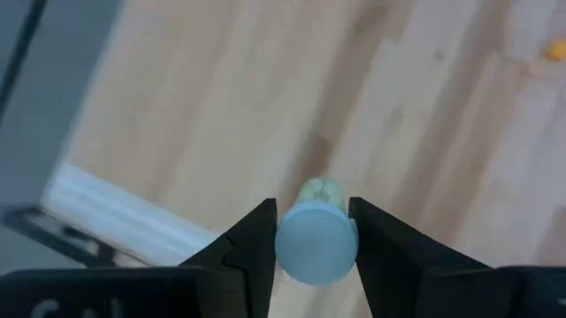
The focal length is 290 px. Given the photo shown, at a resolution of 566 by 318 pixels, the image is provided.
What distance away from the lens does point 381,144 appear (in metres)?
0.358

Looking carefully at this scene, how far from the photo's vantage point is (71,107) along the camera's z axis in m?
1.315

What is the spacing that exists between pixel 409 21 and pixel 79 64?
1501 millimetres

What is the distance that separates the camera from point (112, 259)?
24.2 cm

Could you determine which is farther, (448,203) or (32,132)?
(32,132)

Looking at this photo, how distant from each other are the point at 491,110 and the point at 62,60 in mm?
1688

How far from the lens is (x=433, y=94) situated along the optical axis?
1.157 ft

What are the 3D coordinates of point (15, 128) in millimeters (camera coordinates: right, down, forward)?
(-1286, -158, 1350)

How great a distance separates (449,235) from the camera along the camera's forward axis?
0.342 metres

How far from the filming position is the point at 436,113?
351 mm

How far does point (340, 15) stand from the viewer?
1.222 ft

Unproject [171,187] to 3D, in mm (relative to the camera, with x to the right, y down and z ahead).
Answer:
(-94, 21, 235)

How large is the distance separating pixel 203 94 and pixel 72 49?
59.69 inches

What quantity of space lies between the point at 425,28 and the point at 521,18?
0.109 m

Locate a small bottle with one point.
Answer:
[320, 192]

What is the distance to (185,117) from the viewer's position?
0.237 metres

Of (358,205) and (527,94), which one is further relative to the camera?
(527,94)

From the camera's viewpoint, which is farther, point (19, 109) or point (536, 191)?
point (19, 109)
